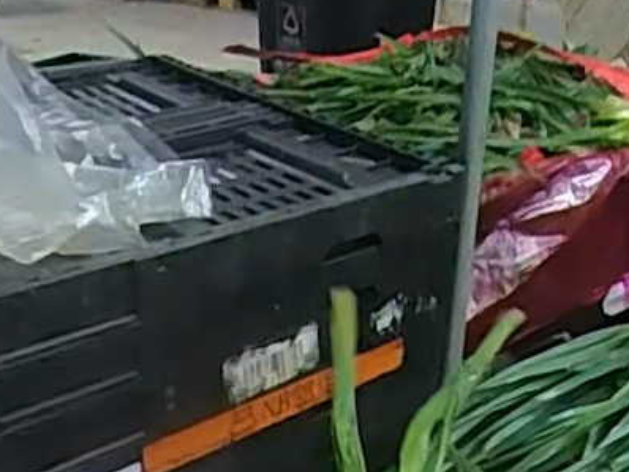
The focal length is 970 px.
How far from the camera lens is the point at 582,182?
920mm

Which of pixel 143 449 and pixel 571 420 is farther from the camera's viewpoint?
pixel 571 420

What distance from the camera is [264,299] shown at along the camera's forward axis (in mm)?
567

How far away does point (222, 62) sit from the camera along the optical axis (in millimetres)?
1137

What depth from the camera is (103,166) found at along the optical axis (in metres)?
0.601

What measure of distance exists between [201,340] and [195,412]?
4.8cm

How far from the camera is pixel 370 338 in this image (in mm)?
643

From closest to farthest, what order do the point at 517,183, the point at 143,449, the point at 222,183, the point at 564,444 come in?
the point at 143,449, the point at 222,183, the point at 564,444, the point at 517,183

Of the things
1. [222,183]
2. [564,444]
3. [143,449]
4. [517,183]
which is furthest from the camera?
[517,183]

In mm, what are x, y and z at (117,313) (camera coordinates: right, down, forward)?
(-103, 41, 509)

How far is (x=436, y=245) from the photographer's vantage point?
639 millimetres

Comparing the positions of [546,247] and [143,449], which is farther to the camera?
[546,247]

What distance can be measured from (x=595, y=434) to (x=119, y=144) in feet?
1.307

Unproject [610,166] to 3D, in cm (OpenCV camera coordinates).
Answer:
(28.2, -6.6, 92.8)

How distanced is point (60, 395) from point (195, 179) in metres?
0.141

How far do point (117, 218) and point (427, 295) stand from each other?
0.230 meters

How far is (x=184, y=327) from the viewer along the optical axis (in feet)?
1.781

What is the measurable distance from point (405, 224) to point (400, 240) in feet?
0.035

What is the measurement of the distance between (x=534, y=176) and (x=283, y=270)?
0.414 m

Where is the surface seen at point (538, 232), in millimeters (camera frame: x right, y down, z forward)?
(213, -3, 930)

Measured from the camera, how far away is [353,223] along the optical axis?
0.585 m

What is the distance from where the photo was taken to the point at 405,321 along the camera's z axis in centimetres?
65.2

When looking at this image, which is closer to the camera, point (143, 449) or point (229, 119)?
point (143, 449)
